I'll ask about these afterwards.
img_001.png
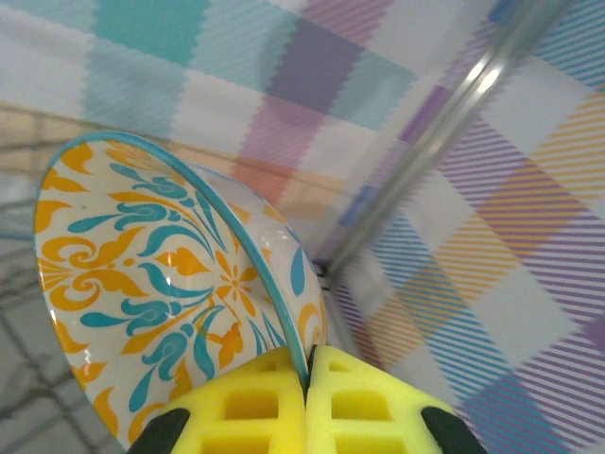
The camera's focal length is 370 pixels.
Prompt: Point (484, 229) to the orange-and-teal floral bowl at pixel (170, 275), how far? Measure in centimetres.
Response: Estimated: 42.8 centimeters.

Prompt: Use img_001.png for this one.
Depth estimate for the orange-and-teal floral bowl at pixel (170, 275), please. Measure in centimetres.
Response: Maybe 15.9 centimeters.

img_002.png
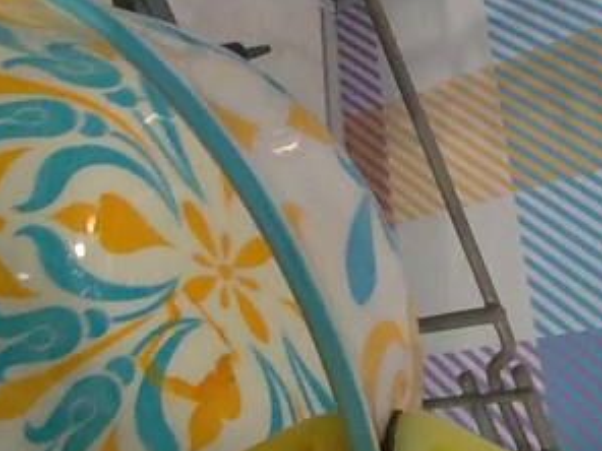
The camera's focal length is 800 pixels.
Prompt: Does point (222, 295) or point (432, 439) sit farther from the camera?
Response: It's point (222, 295).

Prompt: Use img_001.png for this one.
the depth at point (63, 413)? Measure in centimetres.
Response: I'd say 32.8 centimeters.

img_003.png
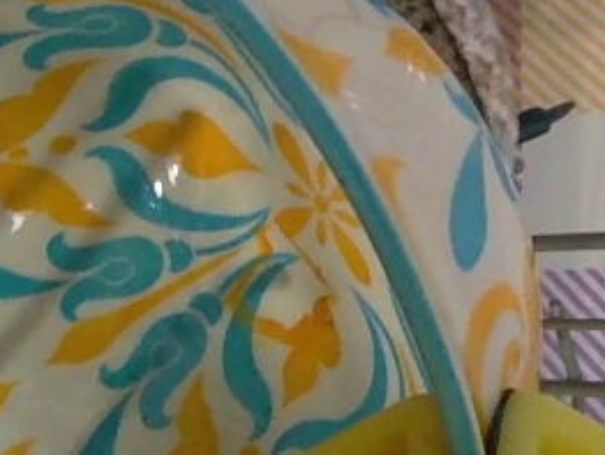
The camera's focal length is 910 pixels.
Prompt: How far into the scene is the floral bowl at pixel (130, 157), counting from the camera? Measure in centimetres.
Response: Maybe 15.8 centimeters.

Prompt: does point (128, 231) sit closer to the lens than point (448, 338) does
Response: no

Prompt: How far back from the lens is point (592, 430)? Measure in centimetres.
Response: 8.2 centimeters.

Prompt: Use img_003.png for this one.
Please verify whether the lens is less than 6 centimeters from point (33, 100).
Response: no

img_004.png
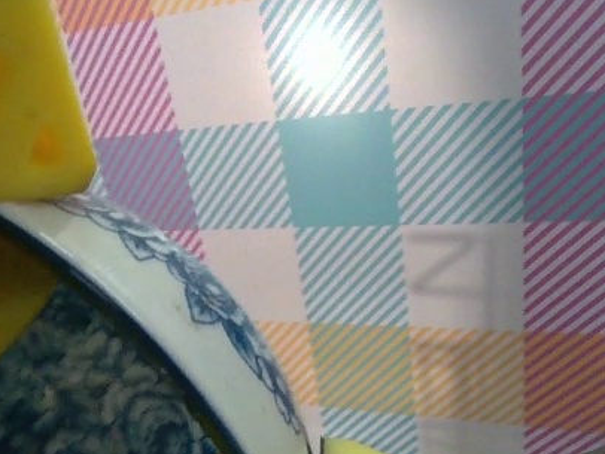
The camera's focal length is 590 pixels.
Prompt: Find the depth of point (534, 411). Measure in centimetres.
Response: Looks like 46.5 centimeters.

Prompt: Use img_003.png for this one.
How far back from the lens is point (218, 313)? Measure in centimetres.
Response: 16.6 centimeters, roughly.

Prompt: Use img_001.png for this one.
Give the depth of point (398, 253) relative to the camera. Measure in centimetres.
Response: Around 58.8 centimeters.

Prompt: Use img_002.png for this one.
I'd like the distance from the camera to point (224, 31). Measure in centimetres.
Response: Point (224, 31) sits about 42.9 centimeters away.

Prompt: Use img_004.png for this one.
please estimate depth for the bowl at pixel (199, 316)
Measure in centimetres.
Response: Approximately 7.1 centimeters.

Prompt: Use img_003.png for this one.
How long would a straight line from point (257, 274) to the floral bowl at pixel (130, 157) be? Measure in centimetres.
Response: Around 2.9 centimeters, point to point.

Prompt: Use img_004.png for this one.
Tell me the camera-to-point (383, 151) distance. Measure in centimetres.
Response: 43.3 centimeters from the camera.

